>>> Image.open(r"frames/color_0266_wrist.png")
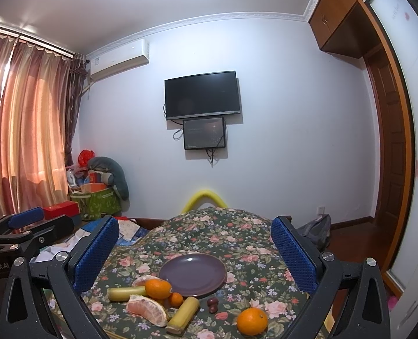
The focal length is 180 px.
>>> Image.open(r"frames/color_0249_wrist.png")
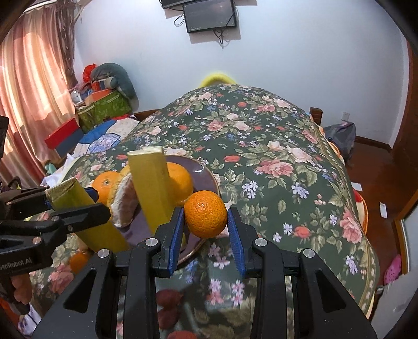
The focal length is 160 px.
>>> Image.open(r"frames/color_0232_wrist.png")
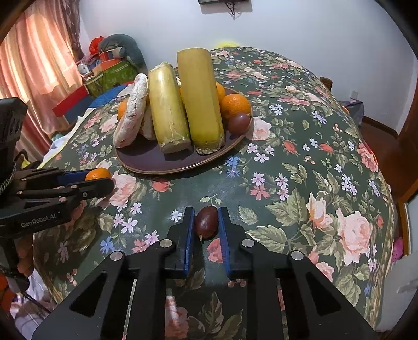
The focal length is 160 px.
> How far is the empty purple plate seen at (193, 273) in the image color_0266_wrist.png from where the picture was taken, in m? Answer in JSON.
{"result_m": 0.46}
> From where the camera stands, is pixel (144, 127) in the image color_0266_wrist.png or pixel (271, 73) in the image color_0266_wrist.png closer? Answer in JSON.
{"result": "pixel (271, 73) in the image color_0266_wrist.png"}
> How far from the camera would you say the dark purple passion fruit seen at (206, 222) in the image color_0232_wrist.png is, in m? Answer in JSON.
{"result_m": 0.11}
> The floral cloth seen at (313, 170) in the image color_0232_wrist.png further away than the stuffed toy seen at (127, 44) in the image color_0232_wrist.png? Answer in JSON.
{"result": false}
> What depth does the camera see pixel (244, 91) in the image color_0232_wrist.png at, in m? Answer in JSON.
{"result_m": 0.27}
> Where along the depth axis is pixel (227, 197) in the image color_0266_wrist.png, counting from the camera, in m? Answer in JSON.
{"result_m": 1.75}
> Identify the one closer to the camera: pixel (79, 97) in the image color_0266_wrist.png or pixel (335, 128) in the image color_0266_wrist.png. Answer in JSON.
{"result": "pixel (335, 128) in the image color_0266_wrist.png"}
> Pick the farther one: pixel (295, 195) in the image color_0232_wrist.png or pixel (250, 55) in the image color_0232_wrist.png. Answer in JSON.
{"result": "pixel (250, 55) in the image color_0232_wrist.png"}
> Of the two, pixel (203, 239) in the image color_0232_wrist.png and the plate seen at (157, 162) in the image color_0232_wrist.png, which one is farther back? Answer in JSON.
{"result": "plate seen at (157, 162) in the image color_0232_wrist.png"}
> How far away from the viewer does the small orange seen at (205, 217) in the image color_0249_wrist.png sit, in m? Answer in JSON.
{"result_m": 0.11}
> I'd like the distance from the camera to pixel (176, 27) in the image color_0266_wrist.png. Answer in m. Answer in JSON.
{"result_m": 1.61}
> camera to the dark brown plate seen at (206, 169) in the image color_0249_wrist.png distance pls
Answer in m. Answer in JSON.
{"result_m": 0.22}
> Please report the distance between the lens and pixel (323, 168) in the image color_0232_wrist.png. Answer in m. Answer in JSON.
{"result_m": 0.15}
